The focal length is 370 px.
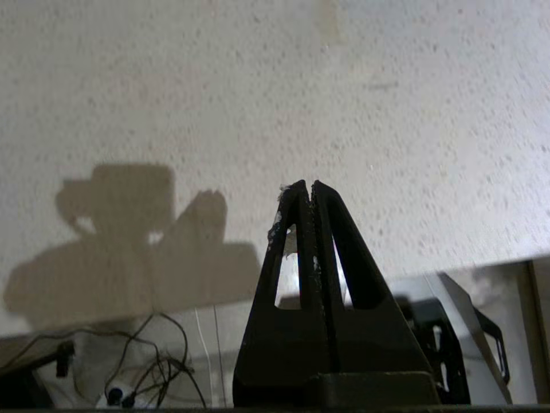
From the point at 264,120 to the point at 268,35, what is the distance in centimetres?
6.9

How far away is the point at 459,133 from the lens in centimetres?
30.6

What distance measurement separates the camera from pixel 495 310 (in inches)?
47.50

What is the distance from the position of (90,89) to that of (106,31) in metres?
0.047

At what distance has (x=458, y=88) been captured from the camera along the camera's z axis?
1.014 feet

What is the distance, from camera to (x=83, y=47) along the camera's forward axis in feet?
0.912

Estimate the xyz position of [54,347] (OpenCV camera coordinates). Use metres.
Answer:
(-0.651, 0.416, 1.079)

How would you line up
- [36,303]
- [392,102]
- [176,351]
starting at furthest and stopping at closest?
[176,351] → [392,102] → [36,303]

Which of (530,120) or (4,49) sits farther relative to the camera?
(530,120)

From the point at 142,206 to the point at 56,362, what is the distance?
1025mm

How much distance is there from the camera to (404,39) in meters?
0.307

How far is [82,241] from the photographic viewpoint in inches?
10.56

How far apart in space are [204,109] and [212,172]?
49mm

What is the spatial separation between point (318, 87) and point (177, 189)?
136 millimetres

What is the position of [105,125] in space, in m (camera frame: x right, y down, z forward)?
(-0.127, -0.060, 0.276)

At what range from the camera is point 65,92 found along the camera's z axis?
27.4cm

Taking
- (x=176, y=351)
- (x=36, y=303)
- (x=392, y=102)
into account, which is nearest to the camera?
(x=36, y=303)

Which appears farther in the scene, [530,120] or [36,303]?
[530,120]

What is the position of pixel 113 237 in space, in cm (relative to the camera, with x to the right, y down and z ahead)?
(-11.9, 2.3, 27.1)

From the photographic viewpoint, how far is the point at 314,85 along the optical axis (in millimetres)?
295

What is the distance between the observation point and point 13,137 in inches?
10.56

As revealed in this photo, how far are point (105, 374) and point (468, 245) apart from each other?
1115 mm
